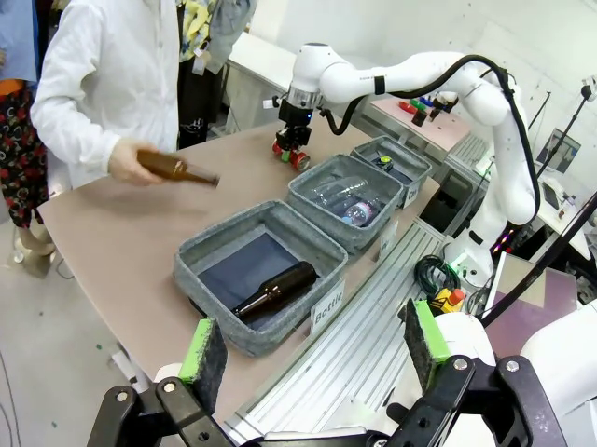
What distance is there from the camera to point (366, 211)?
2.819 feet

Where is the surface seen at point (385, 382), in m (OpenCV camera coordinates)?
(0.204, 0.362, 0.722)

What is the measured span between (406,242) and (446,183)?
2.067 m

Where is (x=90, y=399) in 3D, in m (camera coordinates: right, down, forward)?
(-0.824, 0.674, 1.033)

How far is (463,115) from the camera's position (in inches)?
131.47

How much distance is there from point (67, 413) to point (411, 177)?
1.620m

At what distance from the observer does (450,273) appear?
1040 mm

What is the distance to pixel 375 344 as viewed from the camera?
79.1 cm

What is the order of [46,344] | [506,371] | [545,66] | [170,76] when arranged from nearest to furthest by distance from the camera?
1. [506,371]
2. [170,76]
3. [46,344]
4. [545,66]

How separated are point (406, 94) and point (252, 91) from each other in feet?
6.552

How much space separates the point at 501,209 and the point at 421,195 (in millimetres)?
299

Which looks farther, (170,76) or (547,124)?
(547,124)

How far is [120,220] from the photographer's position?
654 mm

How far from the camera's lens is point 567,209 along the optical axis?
75.93 inches

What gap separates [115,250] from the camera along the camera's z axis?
0.600 meters

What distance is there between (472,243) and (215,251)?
2.746ft

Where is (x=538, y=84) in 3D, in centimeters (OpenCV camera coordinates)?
(268.7, -162.0, 285.9)

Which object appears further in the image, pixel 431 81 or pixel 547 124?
pixel 547 124

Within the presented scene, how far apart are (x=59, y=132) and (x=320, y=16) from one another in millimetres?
2540

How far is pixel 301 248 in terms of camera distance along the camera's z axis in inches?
29.17

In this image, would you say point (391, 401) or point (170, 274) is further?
point (170, 274)

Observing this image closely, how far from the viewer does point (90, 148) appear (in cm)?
57.0

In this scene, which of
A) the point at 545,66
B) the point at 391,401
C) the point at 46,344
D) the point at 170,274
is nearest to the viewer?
the point at 391,401
